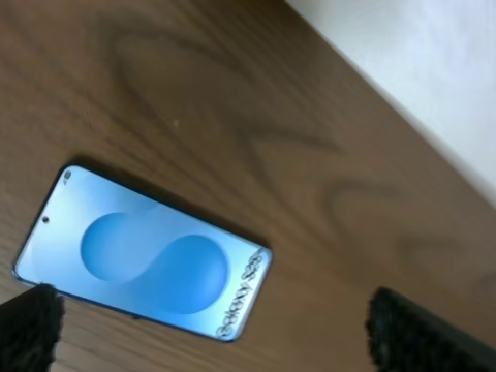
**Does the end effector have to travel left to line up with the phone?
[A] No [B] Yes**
[B] Yes

